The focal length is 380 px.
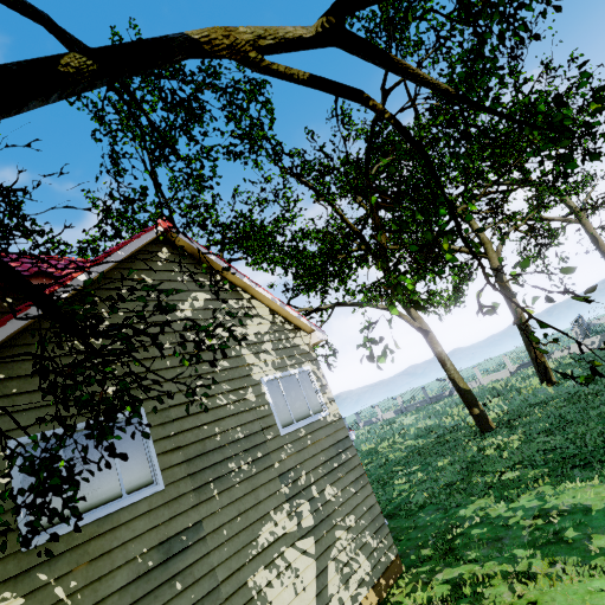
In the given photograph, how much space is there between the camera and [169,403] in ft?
23.4

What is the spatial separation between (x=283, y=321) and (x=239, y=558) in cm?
569

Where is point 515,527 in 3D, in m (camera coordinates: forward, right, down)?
(9.43, 5.19, 5.48)

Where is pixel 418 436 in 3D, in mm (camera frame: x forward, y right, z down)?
(27532, 8305, 9600)

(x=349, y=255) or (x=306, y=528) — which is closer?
(x=306, y=528)

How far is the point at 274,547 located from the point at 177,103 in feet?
29.3

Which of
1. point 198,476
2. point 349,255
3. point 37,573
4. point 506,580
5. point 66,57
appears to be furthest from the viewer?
point 349,255

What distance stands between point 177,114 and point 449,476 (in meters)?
15.4

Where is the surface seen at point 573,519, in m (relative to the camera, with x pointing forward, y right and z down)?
(8.46, 5.91, 4.73)

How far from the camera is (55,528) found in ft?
16.8

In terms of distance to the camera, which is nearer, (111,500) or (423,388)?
(111,500)

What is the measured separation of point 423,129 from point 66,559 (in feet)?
77.4

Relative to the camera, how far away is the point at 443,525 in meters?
11.2

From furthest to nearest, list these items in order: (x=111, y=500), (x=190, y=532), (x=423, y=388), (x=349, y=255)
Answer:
(x=423, y=388)
(x=349, y=255)
(x=190, y=532)
(x=111, y=500)

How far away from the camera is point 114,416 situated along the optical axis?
4402 mm

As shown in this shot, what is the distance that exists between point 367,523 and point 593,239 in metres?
44.9

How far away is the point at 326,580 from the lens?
781cm

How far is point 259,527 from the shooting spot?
287 inches

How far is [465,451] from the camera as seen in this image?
1819 centimetres

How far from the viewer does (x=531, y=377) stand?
31.0 meters

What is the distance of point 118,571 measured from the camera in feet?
17.8

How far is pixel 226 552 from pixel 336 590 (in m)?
2.85

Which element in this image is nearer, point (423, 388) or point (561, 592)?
point (561, 592)
